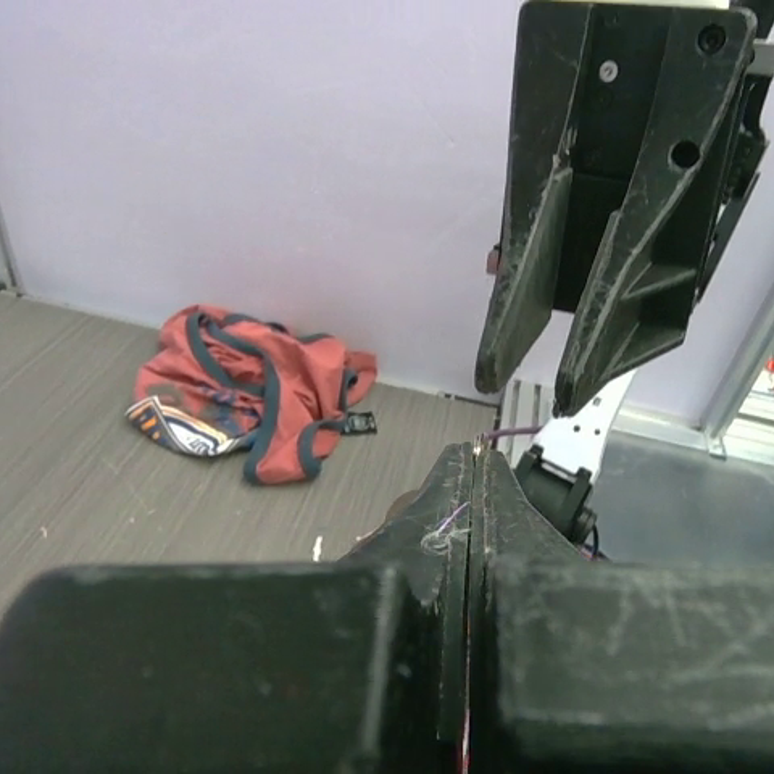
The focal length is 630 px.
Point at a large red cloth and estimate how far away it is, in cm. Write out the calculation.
Location: (231, 382)
Edge pixels: (158, 354), (340, 428)
Span in pixels = sqrt((340 - 158)**2 + (428 - 354)**2) = 196 px
Actual span ~ 22.6 cm
Distance = focal length * actual span / span in pixels = 630 * 22.6 / 196 = 72.6 cm
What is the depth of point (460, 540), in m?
0.090
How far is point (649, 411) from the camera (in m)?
0.879
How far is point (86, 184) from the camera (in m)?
0.785
